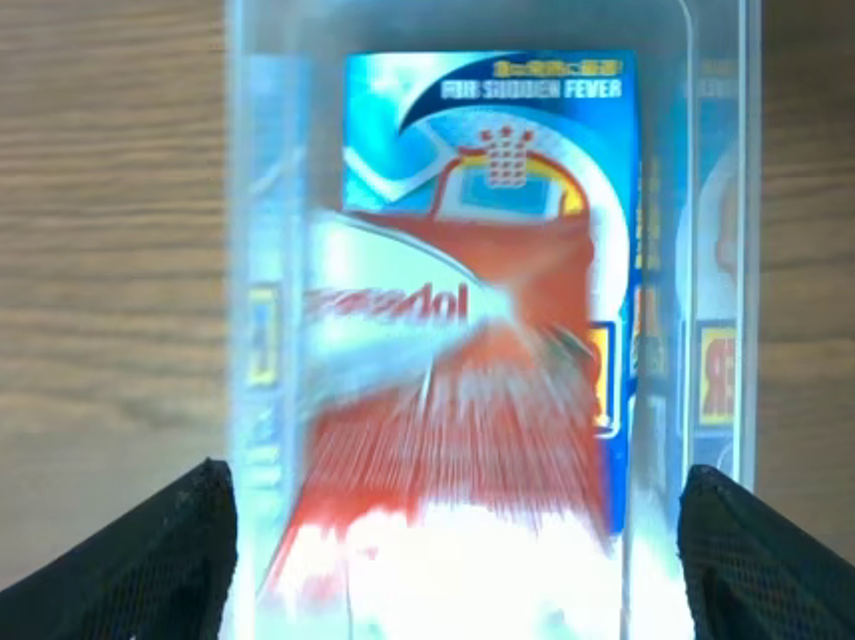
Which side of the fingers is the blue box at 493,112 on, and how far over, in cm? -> 1.1 cm right
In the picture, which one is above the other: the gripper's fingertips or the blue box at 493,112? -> The blue box at 493,112
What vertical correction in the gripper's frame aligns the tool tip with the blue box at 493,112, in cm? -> 3.1 cm up
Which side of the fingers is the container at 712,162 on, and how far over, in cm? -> 10.0 cm right
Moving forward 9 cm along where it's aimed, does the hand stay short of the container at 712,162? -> Yes
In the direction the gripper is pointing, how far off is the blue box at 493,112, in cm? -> 15.1 cm
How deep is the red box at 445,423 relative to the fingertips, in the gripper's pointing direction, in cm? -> 10.9 cm
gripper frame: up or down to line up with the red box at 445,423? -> Down
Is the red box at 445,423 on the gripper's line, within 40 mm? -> No
